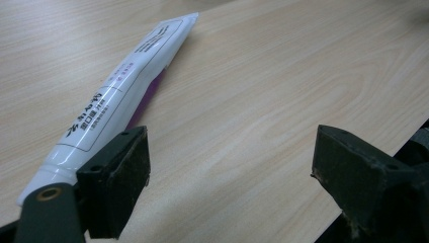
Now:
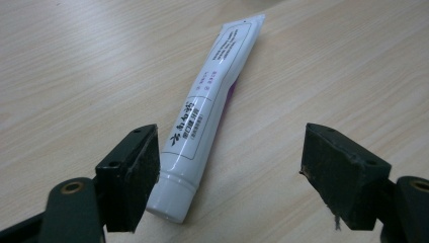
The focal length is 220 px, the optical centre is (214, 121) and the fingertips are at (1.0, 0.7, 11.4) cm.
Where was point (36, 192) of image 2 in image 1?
out of view
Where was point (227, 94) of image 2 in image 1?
[147, 87]
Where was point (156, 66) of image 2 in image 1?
[83, 58]
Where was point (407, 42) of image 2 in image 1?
[331, 47]
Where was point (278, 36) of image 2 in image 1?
[214, 36]
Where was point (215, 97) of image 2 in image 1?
[128, 88]
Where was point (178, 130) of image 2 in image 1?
[78, 120]
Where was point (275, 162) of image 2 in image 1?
[192, 157]
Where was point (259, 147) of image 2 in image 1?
[177, 142]
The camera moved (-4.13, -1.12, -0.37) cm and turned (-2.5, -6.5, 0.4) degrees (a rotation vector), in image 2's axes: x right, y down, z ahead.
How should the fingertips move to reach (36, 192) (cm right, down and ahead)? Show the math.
Same point in image 1: out of view, so can't triangulate
Depth ≈ 14.8 cm
Right of the camera = (x - centre x) * depth / focal length = (36 - 214) * 14.8 / 220 = -12.0 cm
Down from the camera = (y - centre y) * depth / focal length = (192 - 121) * 14.8 / 220 = 4.8 cm
From the fingertips = (right, down, depth) - fingertips = (-12.0, 4.8, 14.8) - (1.0, 0.7, 11.4) = (-13.0, 4.1, 3.4) cm
Between the fingers? no
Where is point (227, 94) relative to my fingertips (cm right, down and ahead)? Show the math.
Same point in image 1: (147, 87)
Lens distortion: small
Corrected for the turn = (147, 87) rotated by (2.5, 6.5, -0.4) degrees = (173, 79)
Disparity in x = 173 - 227 = -54 px
Pixels from centre = 173 - 214 = -41 px
Depth = (focal length * move right - pixels from centre * move ahead) / disparity = (220 * (-4.13) - (-41) * (-0.37)) / (-54) = (-908.6 - 15.17) / (-54) = -923.77 / (-54) = 17.1 cm
Right of the camera = (x - centre x) * depth / focal length = (227 - 214) * 17.1 / 220 = 1.0 cm
Down from the camera = (y - centre y) * depth / focal length = (94 - 121) * 17.1 / 220 = -2.1 cm
From the fingertips = (right, down, depth) - fingertips = (1.0, -2.1, 17.1) - (1.0, 0.7, 11.4) = (0.0, -2.8, 5.7) cm
Between the fingers? no
